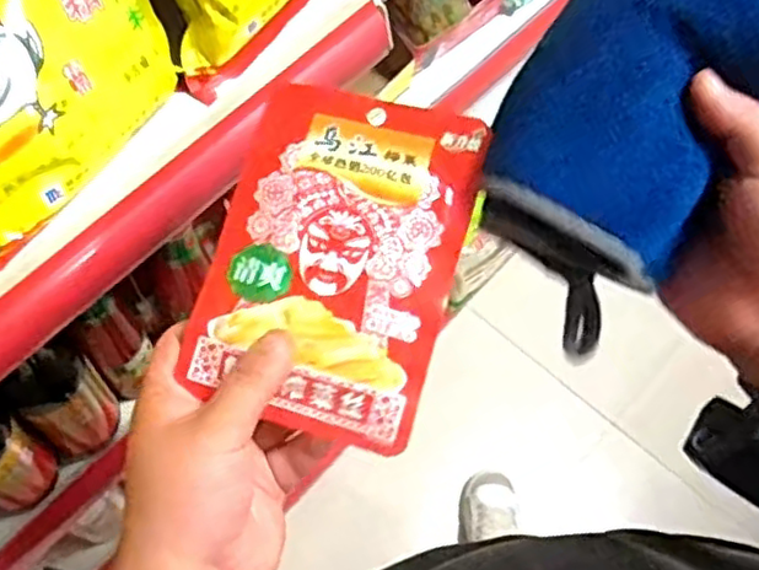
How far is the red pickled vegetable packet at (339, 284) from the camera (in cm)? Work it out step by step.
Edge pixels: (381, 100), (284, 427)
True size: about 16.1 cm
Size in the image = sqrt((381 - 284)^2 + (427 - 100)^2) = 341 px
Focal length: about 780 px
Distance = focal length * true size / size in the image = 780 * 16.1 / 341 = 36.8 cm
